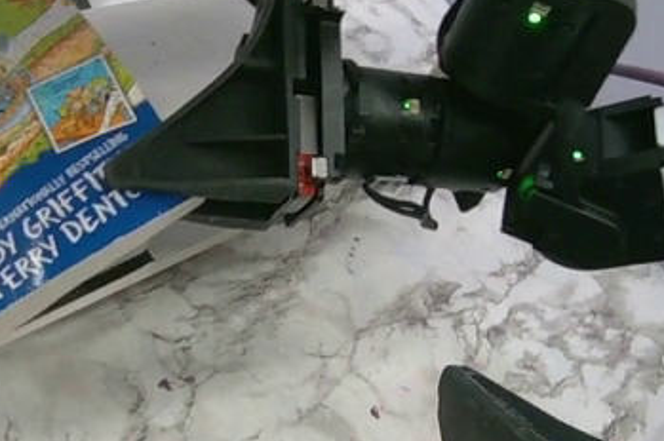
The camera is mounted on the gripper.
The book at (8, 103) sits 23.2 centimetres from the gripper's fingertips.
